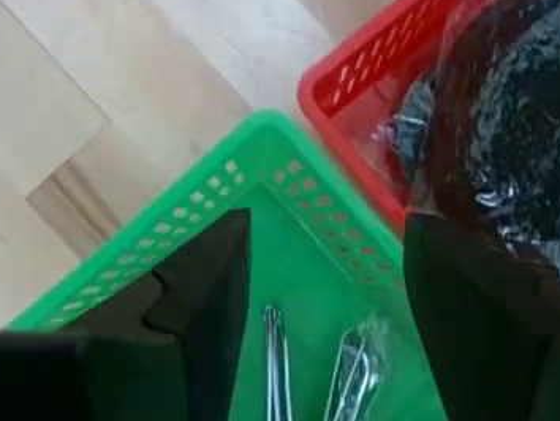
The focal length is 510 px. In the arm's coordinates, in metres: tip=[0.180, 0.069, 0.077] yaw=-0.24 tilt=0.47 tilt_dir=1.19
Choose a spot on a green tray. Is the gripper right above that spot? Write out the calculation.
Green tray: pixel (326, 265)
Spot straight below the gripper: (293, 211)
Error right in the picture ≈ 0.014 m
Error up in the picture ≈ -0.021 m
Picture right, in the arm's axes = (cos(yaw), sin(yaw)) = (cos(-0.24), sin(-0.24)) = (0.971, -0.238)
Picture up, in the arm's axes = (-sin(yaw), cos(yaw)) = (0.238, 0.971)
Move = error right × picture right + error up × picture up = 0.014 × (0.971, -0.238) + (-0.021) × (0.238, 0.971) = (0.009, -0.024) m
New position = tip + move = (0.180, 0.069) + (0.009, -0.024) = (0.189, 0.045) m
Distance to move = √(0.009² + (-0.024)²) = 0.026 m
Lined up (within 0.02 m)? 0.026 ≥ 0.02, so no
